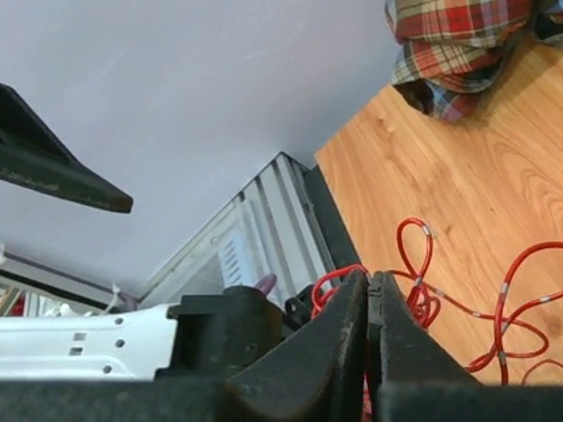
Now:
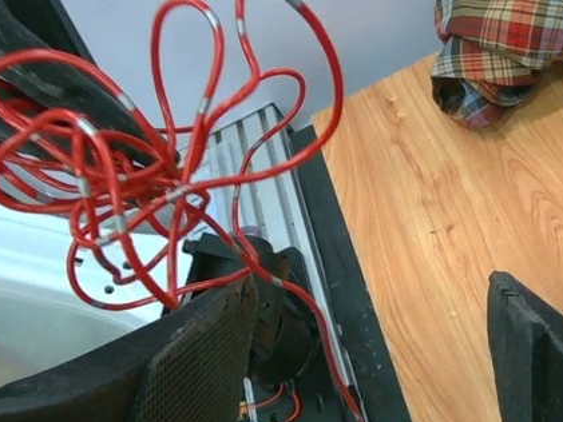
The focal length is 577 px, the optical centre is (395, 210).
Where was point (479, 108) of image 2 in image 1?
[449, 103]
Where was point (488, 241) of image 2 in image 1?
[486, 233]
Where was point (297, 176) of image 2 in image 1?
[313, 215]
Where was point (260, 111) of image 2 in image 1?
[272, 162]
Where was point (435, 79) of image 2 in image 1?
[401, 86]
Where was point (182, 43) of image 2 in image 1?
[180, 121]
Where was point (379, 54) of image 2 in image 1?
[365, 76]
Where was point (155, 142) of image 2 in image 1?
moved
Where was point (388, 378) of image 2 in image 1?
hidden
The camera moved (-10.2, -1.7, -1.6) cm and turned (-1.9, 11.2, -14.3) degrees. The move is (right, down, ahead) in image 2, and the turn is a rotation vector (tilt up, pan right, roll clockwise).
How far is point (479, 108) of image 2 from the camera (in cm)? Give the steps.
In image 1: (449, 103)
Lens distortion: small
Corrected for the turn = (449, 103) rotated by (1.9, -11.2, 14.3) degrees = (364, 86)
Parallax in x = 364 - 479 = -115 px
Pixels from centre = 364 - 395 = -31 px
Depth = (focal length × move right - pixels from centre × move ahead) / parallax = (577 × (-10.2) - (-31) × (-1.6)) / (-115) = (-5885.4 - 49.6) / (-115) = -5935 / (-115) = 51.6 cm
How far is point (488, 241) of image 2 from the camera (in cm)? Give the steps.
In image 1: (486, 233)
Lens distortion: small
Corrected for the turn = (486, 233) rotated by (1.9, -11.2, 14.3) degrees = (368, 221)
Parallax in x = 368 - 488 = -120 px
Pixels from centre = 368 - 395 = -27 px
Depth = (focal length × move right - pixels from centre × move ahead) / parallax = (577 × (-10.2) - (-27) × (-1.6)) / (-120) = (-5885.4 - 43.2) / (-120) = -5928.6 / (-120) = 49.4 cm
